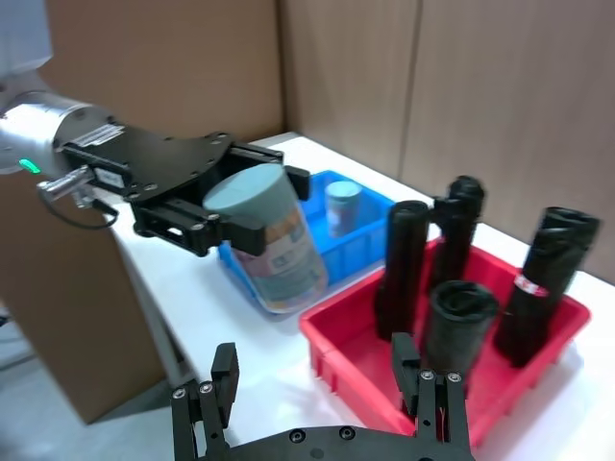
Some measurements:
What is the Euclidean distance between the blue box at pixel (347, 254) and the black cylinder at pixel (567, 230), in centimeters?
approx 24.4 cm

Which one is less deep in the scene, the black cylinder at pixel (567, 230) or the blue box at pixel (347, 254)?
The black cylinder sits closer.

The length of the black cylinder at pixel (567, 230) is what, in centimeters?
16.8 cm, roughly.

